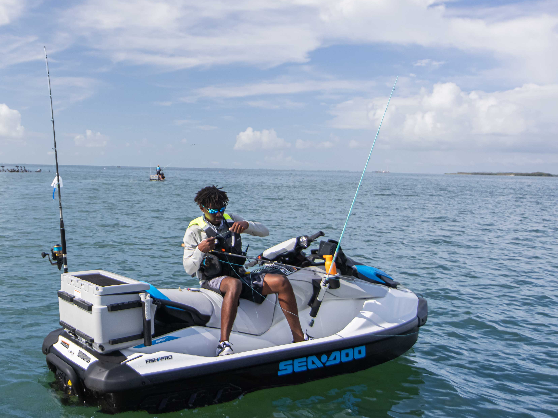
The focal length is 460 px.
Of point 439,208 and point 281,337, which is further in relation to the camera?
point 439,208

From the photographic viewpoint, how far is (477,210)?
29265mm

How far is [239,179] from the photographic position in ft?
261

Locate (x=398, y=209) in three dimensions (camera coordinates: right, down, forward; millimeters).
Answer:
(7011, 68, 27370)

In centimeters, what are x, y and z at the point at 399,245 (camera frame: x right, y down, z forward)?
(371, 115, 1443)

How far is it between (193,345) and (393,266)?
7866 millimetres

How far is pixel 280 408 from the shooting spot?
4.53 metres

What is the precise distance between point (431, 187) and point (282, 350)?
69267 mm

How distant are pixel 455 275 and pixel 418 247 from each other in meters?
3.47

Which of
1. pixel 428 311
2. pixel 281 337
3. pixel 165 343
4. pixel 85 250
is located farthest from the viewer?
pixel 85 250

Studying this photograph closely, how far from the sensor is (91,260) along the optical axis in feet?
35.3

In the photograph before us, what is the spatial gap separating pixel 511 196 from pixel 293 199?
25.9 metres

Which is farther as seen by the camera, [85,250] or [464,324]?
[85,250]

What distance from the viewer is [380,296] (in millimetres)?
5611

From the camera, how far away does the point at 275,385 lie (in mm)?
4552

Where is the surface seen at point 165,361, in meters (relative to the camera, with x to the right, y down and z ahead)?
(-1.00, 1.35, 3.95)

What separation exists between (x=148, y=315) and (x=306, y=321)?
202 cm

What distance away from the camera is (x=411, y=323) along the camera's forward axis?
5.56 m

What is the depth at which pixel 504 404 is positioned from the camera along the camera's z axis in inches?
199

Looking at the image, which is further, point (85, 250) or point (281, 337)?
point (85, 250)

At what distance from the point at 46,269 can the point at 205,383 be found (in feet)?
23.3

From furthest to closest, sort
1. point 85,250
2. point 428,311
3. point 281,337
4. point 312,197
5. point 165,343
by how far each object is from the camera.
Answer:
point 312,197, point 85,250, point 428,311, point 281,337, point 165,343

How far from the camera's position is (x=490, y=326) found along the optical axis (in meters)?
7.46
